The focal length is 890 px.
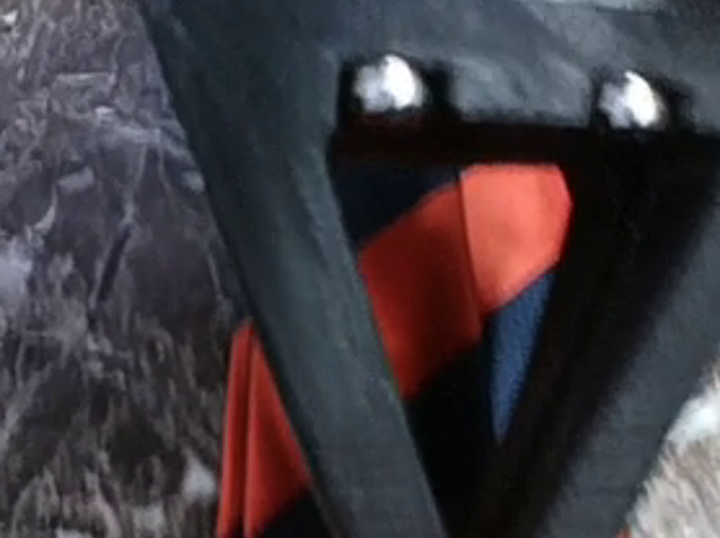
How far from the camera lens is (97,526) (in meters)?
0.116

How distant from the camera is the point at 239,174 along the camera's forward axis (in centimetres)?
6.8

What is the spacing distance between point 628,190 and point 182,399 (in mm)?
76

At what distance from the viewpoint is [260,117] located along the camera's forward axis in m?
0.067

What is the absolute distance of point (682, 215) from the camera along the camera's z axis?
0.077 meters

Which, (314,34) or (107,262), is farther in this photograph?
(107,262)

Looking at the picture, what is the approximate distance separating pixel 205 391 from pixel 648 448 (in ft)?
0.236

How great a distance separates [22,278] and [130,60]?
60 millimetres

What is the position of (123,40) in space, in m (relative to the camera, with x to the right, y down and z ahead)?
(-0.052, -0.050, 0.185)

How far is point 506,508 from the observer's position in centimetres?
8.9

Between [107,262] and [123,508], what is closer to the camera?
[123,508]

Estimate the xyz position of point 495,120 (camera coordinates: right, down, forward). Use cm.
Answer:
(1.1, -1.2, 6.8)

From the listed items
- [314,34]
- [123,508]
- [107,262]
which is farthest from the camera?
[107,262]

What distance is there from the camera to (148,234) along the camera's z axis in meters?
0.151

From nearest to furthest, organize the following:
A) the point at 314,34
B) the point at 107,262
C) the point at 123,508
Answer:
the point at 314,34 < the point at 123,508 < the point at 107,262

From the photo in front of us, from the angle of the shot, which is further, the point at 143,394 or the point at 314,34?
the point at 143,394

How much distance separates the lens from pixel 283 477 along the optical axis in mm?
115

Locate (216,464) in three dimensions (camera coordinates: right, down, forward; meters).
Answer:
(-0.021, 0.028, 0.124)

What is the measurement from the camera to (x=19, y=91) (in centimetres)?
17.3

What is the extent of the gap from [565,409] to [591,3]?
0.039 metres

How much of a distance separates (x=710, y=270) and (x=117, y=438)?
3.43 inches

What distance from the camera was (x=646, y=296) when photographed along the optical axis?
7.8 cm

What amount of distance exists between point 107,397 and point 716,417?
96 mm
